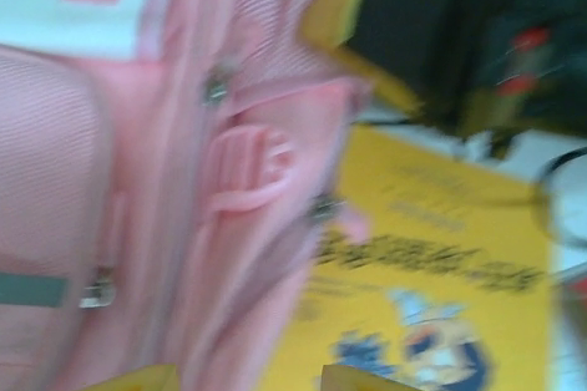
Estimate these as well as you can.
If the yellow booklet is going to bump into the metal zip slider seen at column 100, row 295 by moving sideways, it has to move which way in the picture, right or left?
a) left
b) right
a
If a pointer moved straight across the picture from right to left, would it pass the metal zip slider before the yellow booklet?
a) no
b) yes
a
